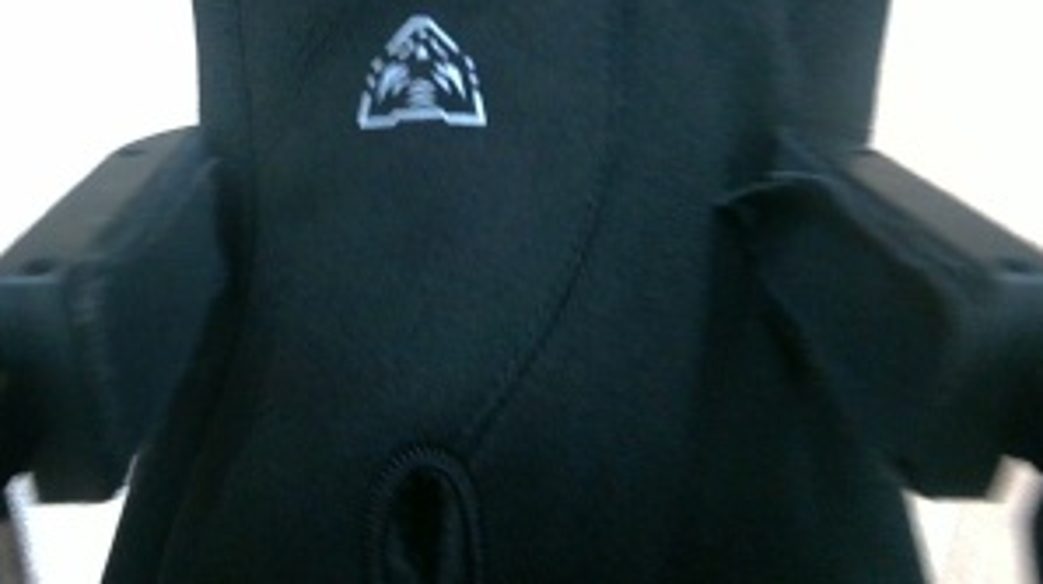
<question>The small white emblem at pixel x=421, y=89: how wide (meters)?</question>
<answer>0.014 m</answer>
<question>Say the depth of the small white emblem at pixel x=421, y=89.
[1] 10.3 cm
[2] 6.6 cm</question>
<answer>1</answer>
